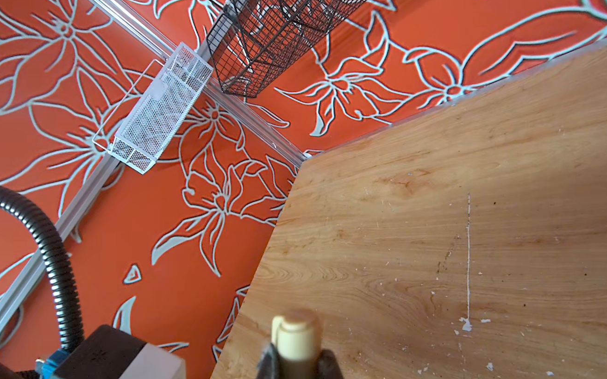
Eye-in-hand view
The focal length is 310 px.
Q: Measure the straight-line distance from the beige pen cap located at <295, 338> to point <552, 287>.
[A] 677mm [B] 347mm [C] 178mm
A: B
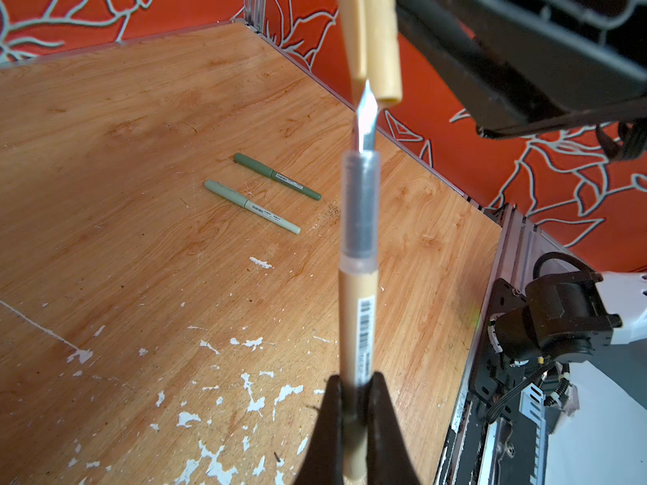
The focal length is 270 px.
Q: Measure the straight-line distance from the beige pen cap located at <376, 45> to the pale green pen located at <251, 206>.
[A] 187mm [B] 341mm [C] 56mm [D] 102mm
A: B
